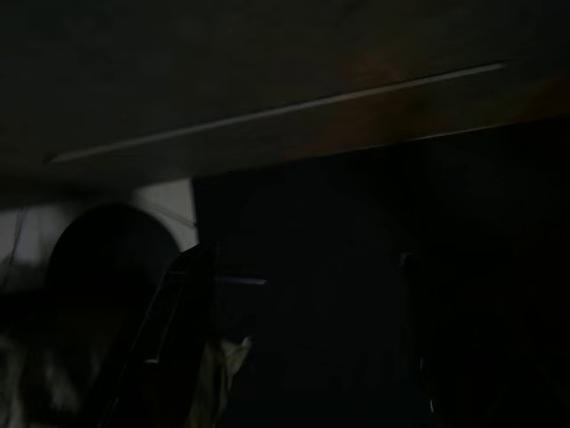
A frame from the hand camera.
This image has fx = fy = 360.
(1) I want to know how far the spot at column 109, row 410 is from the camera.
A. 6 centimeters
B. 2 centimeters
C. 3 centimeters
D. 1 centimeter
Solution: A
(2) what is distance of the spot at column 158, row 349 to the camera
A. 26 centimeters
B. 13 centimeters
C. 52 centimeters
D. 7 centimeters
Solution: D
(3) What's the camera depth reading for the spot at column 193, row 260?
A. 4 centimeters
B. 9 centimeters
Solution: B
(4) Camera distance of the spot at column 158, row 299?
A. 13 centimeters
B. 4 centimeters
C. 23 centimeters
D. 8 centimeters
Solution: D
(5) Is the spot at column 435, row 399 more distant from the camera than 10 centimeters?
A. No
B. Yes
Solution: A
